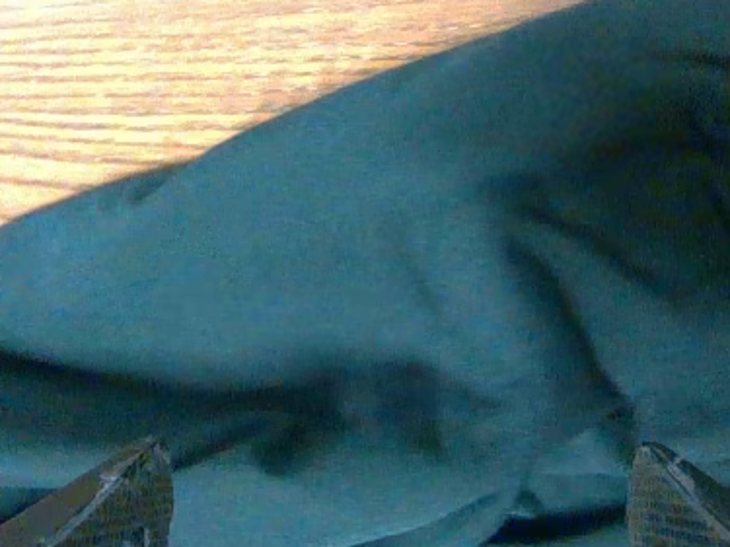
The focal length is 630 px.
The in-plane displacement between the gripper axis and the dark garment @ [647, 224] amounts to 0.07 m right and 0.00 m up.
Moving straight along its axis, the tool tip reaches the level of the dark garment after 0.11 m.
